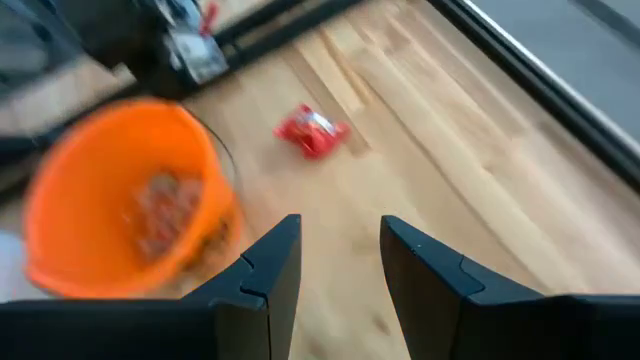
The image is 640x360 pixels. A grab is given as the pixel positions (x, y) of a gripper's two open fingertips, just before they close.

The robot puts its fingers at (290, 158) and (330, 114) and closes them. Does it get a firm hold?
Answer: Yes

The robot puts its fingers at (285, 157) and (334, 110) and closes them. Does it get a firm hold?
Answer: Yes

